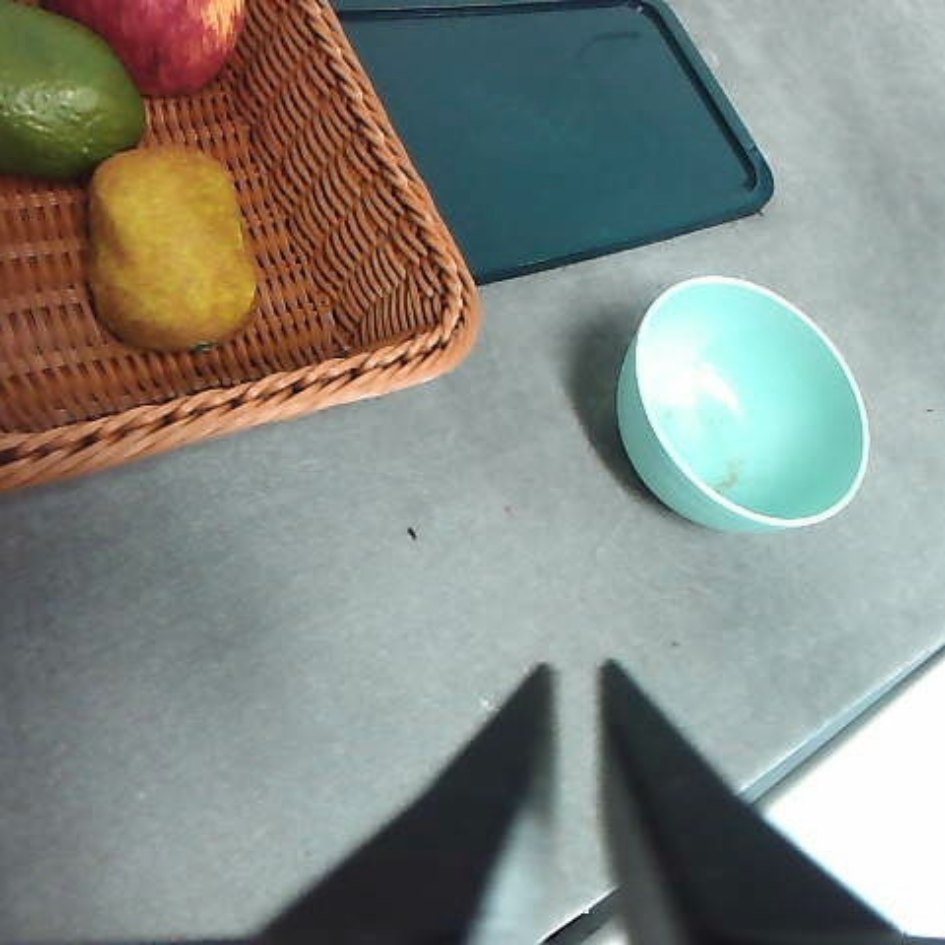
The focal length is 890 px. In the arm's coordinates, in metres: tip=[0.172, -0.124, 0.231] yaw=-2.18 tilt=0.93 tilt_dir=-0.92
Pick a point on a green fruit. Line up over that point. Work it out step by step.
Green fruit: at (24, 87)
Going straight down, the gripper lands at: (337, 862)
Gap right in the picture ≈ -0.142 m
Gap up in the picture ≈ 0.219 m
Picture right, in the arm's axes = (cos(yaw), sin(yaw)) = (cos(-2.18), sin(-2.18)) = (-0.572, -0.820)
Picture up, in the arm's axes = (-sin(yaw), cos(yaw)) = (0.820, -0.572)
Move = gap right · picture right + gap up · picture up = -0.142 · (-0.572, -0.820) + 0.219 · (0.820, -0.572) = (0.261, -0.009) m
New position = tip + move = (0.172, -0.124) + (0.261, -0.009) = (0.433, -0.133) m
Distance to move = √(0.261² + (-0.009)²) = 0.261 m
Lined up before moving (within 0.02 m)? 0.261 ≥ 0.02, so no
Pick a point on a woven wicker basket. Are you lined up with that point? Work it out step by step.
Woven wicker basket: at (361, 325)
Going straight down, the gripper lands at: (337, 862)
Gap right in the picture ≈ -0.021 m (measured parallel to the ground, though from here the point appears right of the landing spot)
Gap up in the picture ≈ 0.194 m
Picture right, in the arm's axes = (cos(yaw), sin(yaw)) = (cos(-2.18), sin(-2.18)) = (-0.572, -0.820)
Picture up, in the arm's axes = (-sin(yaw), cos(yaw)) = (0.820, -0.572)
Move = gap right · picture right + gap up · picture up = -0.021 · (-0.572, -0.820) + 0.194 · (0.820, -0.572) = (0.171, -0.094) m
New position = tip + move = (0.172, -0.124) + (0.171, -0.094) = (0.343, -0.218) m
Distance to move = √(0.171² + (-0.094)²) = 0.195 m
Lined up (within 0.02 m)? 0.195 ≥ 0.02, so no
